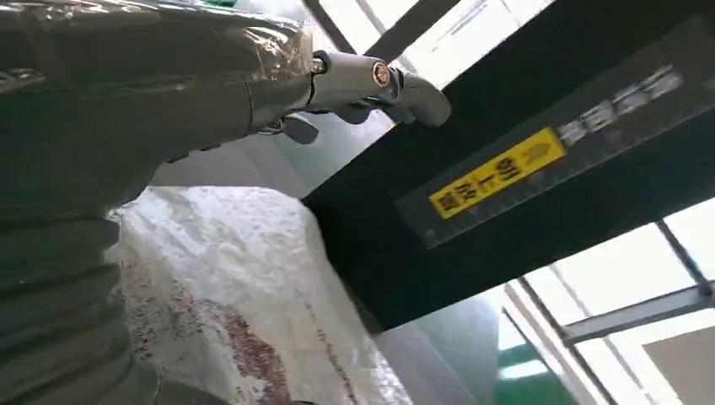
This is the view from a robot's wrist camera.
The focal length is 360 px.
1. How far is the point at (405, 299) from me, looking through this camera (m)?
The point at (405, 299) sits about 0.304 m away.
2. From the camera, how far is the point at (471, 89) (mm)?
It's 236 mm away.
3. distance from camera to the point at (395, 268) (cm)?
The point at (395, 268) sits about 30.0 cm away.
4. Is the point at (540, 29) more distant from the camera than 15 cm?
yes
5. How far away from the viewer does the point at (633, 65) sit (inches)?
Maybe 7.8 in.
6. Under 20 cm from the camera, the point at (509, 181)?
no
